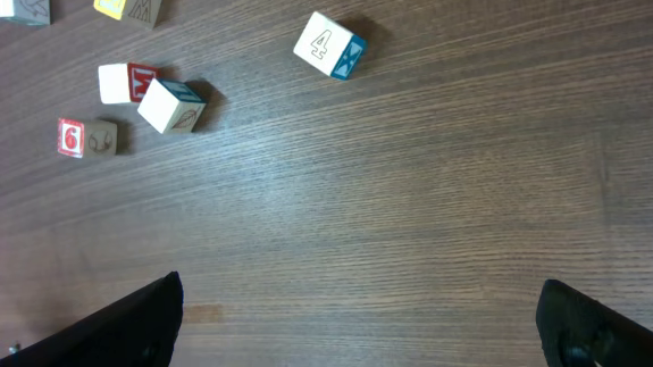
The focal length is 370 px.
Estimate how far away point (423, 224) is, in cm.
25.1
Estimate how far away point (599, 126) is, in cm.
21.5
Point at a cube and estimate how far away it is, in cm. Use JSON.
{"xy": [173, 106], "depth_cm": 26.8}
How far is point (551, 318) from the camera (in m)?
0.09
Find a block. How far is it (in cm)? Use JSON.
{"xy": [329, 47], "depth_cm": 22.8}
